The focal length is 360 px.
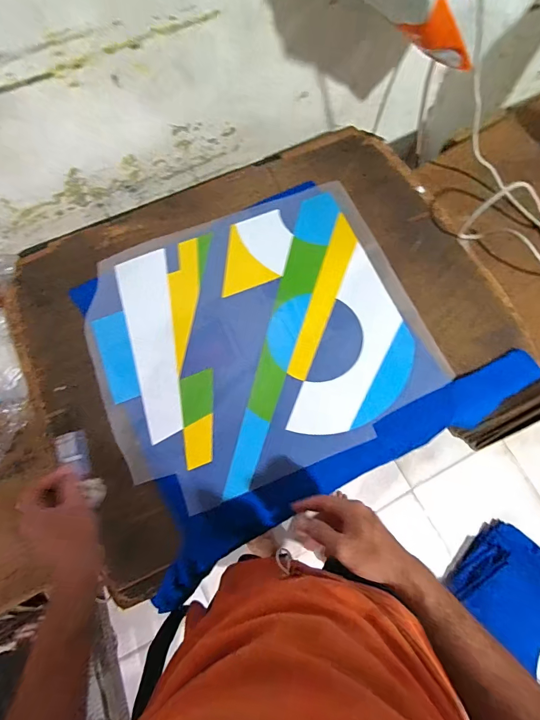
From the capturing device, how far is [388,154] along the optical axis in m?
0.76

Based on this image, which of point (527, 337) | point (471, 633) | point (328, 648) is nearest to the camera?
point (328, 648)

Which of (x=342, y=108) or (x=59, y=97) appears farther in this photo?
(x=342, y=108)

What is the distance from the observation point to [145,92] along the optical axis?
589 millimetres

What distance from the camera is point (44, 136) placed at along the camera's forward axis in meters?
0.57

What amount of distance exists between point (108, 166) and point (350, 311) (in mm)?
526

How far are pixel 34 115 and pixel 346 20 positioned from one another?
542mm

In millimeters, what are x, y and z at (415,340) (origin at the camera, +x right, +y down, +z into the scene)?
(251, -34, 625)

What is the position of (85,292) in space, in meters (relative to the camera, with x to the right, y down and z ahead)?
(-0.329, -0.121, 0.651)

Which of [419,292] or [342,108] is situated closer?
[419,292]

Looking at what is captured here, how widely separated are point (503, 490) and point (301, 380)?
3.831 feet

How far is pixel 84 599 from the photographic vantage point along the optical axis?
1.285ft

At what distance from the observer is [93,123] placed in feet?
1.96

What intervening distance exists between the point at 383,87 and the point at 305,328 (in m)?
0.62

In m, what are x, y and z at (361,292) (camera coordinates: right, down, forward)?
(0.165, -0.121, 0.654)

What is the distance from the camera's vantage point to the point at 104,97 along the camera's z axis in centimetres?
57.0

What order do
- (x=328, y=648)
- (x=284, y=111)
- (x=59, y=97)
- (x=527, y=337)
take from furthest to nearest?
(x=284, y=111), (x=527, y=337), (x=59, y=97), (x=328, y=648)

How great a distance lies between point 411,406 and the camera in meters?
0.60

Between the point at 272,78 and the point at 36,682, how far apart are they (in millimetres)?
919

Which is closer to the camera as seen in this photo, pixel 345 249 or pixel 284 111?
pixel 345 249

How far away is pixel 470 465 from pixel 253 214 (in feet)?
3.96

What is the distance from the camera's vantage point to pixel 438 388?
60.3 cm

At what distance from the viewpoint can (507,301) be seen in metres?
0.66
